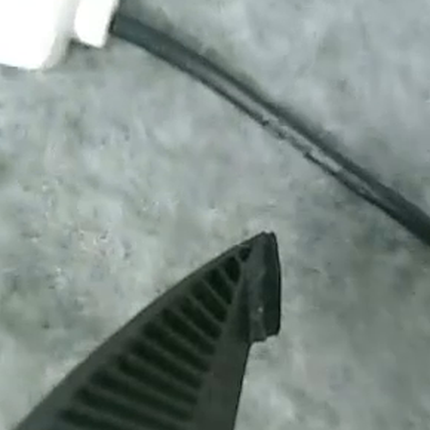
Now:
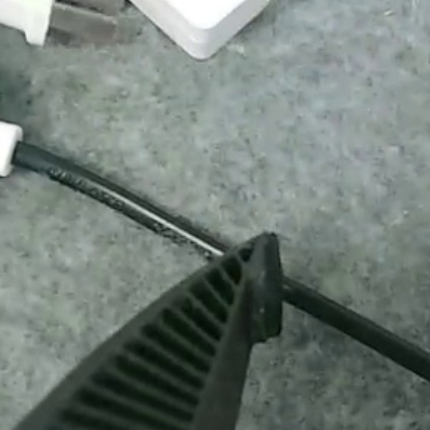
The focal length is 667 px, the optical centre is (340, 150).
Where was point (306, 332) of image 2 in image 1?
[397, 240]
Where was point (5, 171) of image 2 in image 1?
[101, 43]
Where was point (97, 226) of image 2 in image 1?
[196, 106]
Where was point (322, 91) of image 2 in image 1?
out of view
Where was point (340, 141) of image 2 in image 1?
out of view
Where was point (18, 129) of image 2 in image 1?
out of view
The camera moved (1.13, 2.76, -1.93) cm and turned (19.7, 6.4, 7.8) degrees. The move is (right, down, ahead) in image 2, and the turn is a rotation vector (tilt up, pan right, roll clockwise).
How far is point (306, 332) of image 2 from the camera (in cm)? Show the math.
Match in image 1: (397, 240)
Lens distortion: small
With the camera's turn undone = (397, 240) rotated by (-19.7, -6.4, -7.8) degrees = (354, 489)
Disparity in y = 489 - 332 = 157 px
Pixels from centre = 489 - 150 = 339 px
Depth = (focal length * move down - pixels from centre * move ahead) / disparity = (667 * 2.76 - 339 * (-1.93)) / 157 = (1840.92 - (-654.27)) / 157 = 2495.19 / 157 = 15.9 cm
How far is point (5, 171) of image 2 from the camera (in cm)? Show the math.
Match in image 1: (101, 43)
Lens distortion: small
With the camera's turn undone = (101, 43) rotated by (-19.7, -6.4, -7.8) degrees = (12, 316)
Disparity in y = 316 - 171 = 145 px
Pixels from centre = 316 - 150 = 166 px
Depth = (focal length * move down - pixels from centre * move ahead) / disparity = (667 * 2.76 - 166 * (-1.93)) / 145 = (1840.92 - (-320.38)) / 145 = 2161.3 / 145 = 14.9 cm
